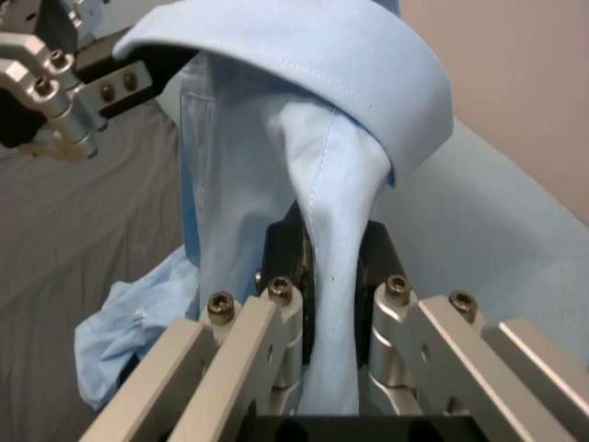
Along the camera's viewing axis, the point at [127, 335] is 48 cm out.
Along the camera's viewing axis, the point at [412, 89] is 12 cm out.
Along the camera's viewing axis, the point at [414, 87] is 12 cm out.
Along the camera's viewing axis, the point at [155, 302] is 50 cm out.
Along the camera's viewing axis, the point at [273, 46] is 12 cm out.
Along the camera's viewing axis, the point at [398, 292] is 9 cm out.
